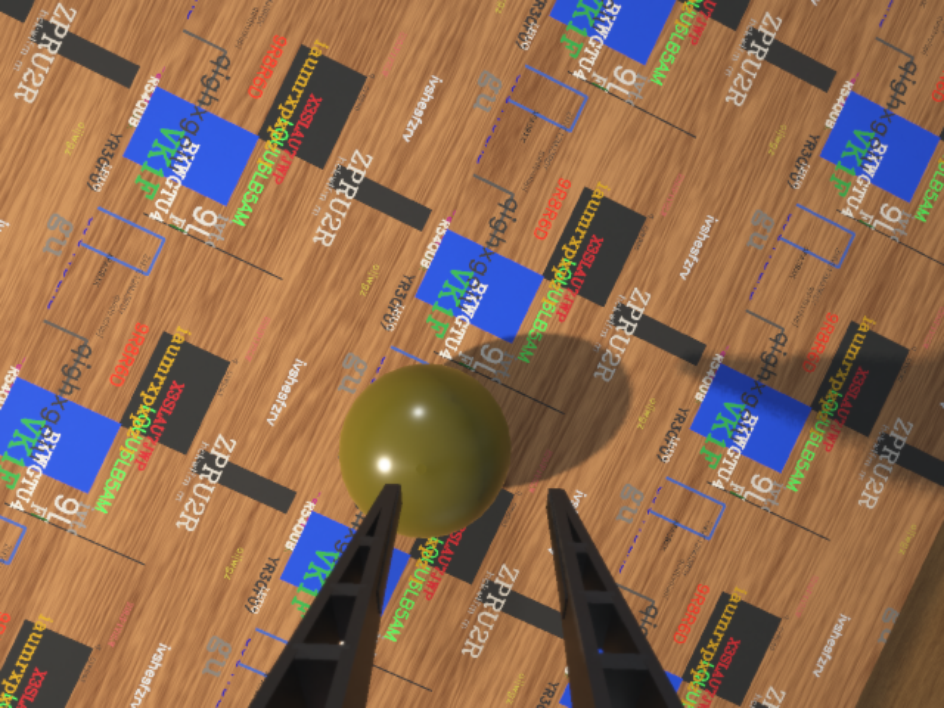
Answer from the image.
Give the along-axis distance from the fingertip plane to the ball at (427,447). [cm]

3.4 cm ahead.

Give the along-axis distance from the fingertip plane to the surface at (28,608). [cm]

4.2 cm ahead.

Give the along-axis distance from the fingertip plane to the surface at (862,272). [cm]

14.3 cm ahead.

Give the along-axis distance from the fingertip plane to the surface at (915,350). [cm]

12.6 cm ahead.

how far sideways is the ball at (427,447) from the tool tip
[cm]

Maybe 1.7 cm to the left.

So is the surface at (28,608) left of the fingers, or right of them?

Going by the photo, left.

